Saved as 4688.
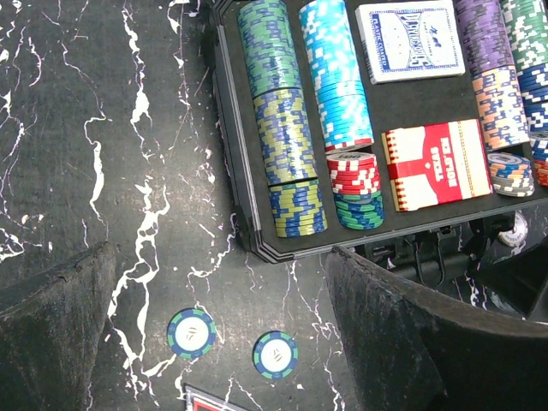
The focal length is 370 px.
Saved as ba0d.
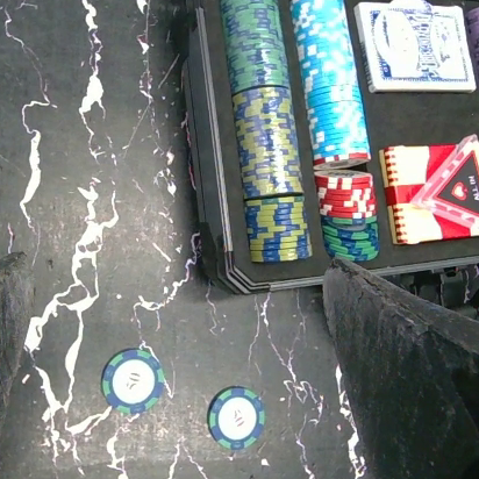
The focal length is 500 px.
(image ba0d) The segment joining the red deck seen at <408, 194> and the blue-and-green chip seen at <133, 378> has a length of 217 millimeters.
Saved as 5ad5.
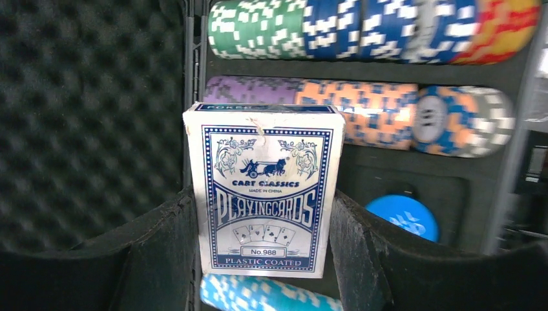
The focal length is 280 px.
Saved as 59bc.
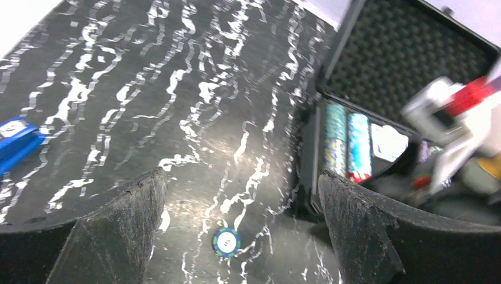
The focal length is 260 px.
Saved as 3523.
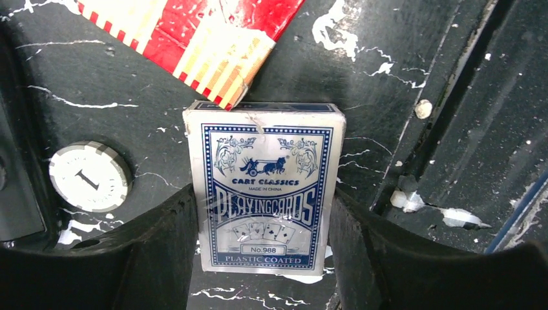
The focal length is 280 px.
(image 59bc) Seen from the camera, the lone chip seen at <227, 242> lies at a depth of 360 millimeters.
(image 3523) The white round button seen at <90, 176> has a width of 40 millimeters.
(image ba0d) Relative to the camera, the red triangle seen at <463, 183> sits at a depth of 336 millimeters.
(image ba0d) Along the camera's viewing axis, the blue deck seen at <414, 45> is 353 millimeters out.
